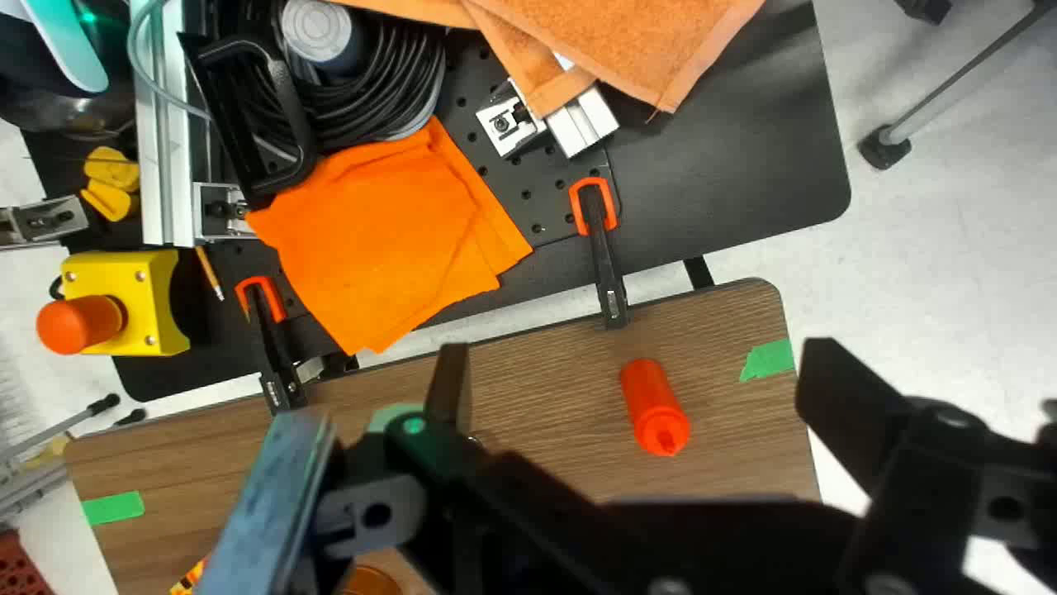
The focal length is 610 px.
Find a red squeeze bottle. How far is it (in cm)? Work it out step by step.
Position in the image: (655, 411)
Edge pixels: (630, 419), (675, 397)
Size in pixels = √((675 − 630)² + (419 − 397)²) = 50 px
Physical size ≈ 3.3 cm
Distance from the camera = focal length × physical size ÷ size in pixels = 610 × 3.3 ÷ 50 = 40.3 cm
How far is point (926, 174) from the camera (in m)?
1.071
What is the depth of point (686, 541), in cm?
8.5
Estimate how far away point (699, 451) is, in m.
0.479
